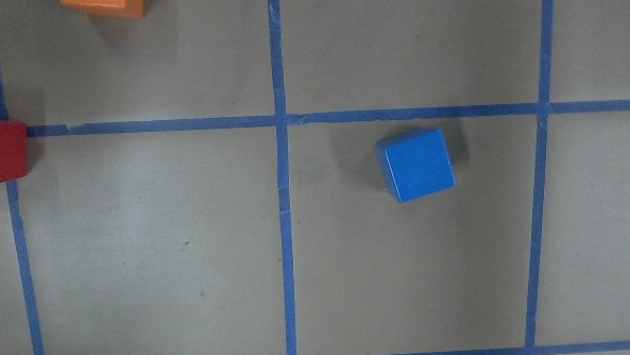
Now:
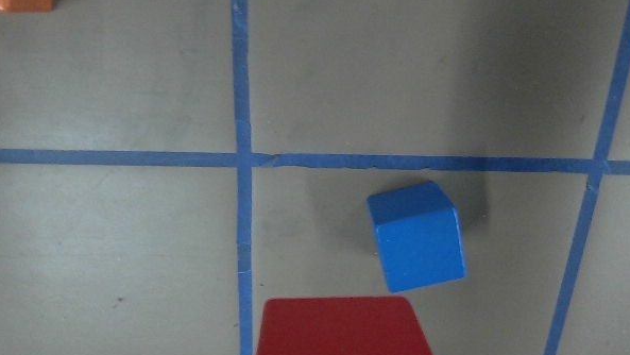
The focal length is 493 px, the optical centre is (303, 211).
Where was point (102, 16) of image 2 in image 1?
[178, 21]
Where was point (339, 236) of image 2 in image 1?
[355, 177]
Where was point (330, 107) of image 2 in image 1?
[342, 76]
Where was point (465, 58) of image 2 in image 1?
[435, 34]
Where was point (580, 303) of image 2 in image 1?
[549, 221]
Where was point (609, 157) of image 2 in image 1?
[550, 100]
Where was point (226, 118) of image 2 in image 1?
[267, 89]
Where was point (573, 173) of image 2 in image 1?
[525, 114]
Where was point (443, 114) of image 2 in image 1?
[424, 75]
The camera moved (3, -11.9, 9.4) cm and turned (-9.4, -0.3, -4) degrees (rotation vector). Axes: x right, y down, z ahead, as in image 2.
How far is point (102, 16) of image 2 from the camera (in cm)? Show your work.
Same point in image 1: (178, 21)
Lens distortion: small
Without the rotation = (178, 21) rotated by (9.4, 0.3, 4) degrees = (188, -88)
Shift in y = -88 - 16 = -104 px
Pixels from centre = -88 - 211 = -299 px
Depth = (focal length × move down - pixels from centre × move ahead) / shift = (493 × (-11.9) - (-299) × 9.4) / (-104) = (-5866.7 - (-2810.6)) / (-104) = -3056.1 / (-104) = 29.4 cm
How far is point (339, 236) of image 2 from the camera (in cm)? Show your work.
Same point in image 1: (355, 177)
Lens distortion: small
Without the rotation = (355, 177) rotated by (9.4, 0.3, 4) degrees = (364, 98)
Shift in y = 98 - 236 = -138 px
Pixels from centre = 98 - 211 = -113 px
Depth = (focal length × move down - pixels from centre × move ahead) / shift = (493 × (-11.9) - (-113) × 9.4) / (-138) = (-5866.7 - (-1062.2)) / (-138) = -4804.5 / (-138) = 34.8 cm
